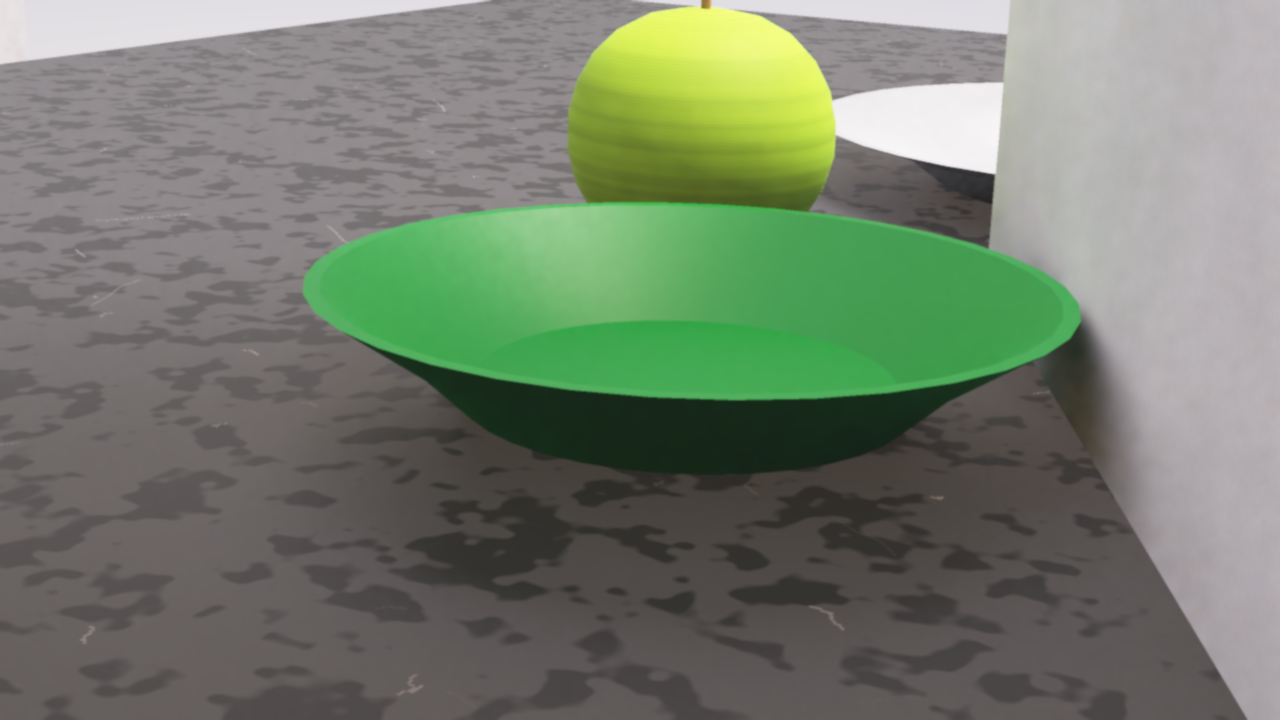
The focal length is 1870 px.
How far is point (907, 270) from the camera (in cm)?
38.4
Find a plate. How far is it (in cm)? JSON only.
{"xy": [690, 328], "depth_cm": 38.4}
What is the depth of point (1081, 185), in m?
0.34
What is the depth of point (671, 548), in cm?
28.1
